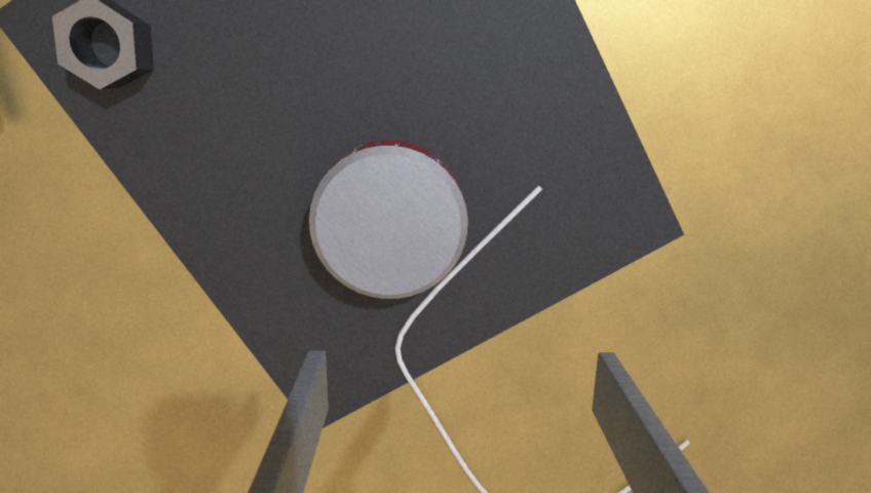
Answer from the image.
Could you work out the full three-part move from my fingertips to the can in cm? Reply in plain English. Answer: It needs 2.9 cm left, 0.5 cm up and 15.5 cm forward.
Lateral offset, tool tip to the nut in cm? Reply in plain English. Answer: Around 18.7 cm left.
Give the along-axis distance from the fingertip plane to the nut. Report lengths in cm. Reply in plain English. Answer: 17.6 cm along the approach axis.
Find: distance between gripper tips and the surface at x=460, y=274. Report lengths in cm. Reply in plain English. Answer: 19.5 cm from the fingertips.
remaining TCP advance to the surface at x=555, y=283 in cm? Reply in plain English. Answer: About 19.2 cm.
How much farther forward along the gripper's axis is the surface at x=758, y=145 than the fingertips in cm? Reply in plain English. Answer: Around 19.3 cm forward.
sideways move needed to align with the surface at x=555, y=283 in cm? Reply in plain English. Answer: 7.0 cm right or so.
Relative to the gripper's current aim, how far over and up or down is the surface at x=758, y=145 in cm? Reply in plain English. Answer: Translate 18.4 cm right and 4.0 cm up.
